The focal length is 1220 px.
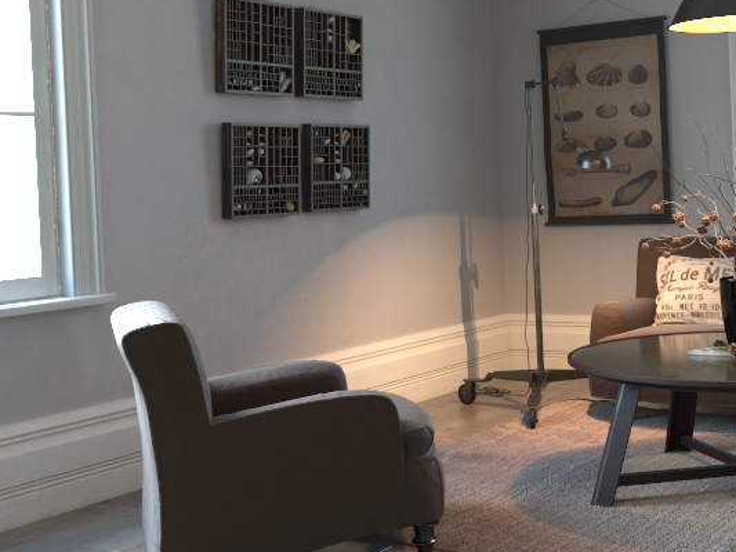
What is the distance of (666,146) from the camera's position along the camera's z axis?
6.61 m

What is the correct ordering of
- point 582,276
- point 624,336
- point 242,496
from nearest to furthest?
point 242,496, point 624,336, point 582,276

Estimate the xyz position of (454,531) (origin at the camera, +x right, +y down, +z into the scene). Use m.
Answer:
(0.28, 0.82, 4.00)

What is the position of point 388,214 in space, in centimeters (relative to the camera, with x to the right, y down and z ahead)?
(11, -32, 631)

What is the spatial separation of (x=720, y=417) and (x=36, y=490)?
3.03 meters

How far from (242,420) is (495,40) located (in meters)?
4.32

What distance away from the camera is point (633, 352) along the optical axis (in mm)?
4499

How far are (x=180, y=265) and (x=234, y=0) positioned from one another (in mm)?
1167

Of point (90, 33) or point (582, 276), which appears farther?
point (582, 276)

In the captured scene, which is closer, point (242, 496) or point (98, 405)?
point (242, 496)

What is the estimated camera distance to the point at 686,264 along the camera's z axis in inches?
230

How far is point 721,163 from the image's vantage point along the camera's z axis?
6467 mm

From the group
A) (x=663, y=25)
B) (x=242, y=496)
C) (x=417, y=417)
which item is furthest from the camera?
(x=663, y=25)

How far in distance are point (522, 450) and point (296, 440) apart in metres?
1.77

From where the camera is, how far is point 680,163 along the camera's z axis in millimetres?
6604

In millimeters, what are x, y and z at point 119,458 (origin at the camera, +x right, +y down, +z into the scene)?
(-949, 697, 4783)

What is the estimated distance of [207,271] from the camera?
17.1 feet

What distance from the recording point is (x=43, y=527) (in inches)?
172

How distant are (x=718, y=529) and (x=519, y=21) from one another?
156 inches

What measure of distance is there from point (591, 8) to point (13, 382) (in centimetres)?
396

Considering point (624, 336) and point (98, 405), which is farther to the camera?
point (624, 336)

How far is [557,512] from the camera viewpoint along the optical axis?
13.7 ft

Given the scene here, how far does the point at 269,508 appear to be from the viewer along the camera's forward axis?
3.46m
